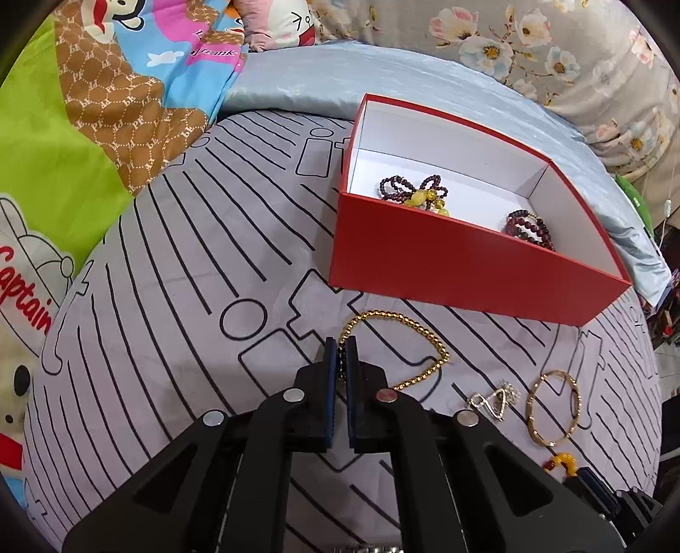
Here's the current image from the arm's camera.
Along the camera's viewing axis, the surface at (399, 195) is 7.9 in out.
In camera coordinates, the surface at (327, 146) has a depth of 9.9 in.
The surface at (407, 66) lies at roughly 21.9 in from the camera.
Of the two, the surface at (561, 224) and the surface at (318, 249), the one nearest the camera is the surface at (318, 249).
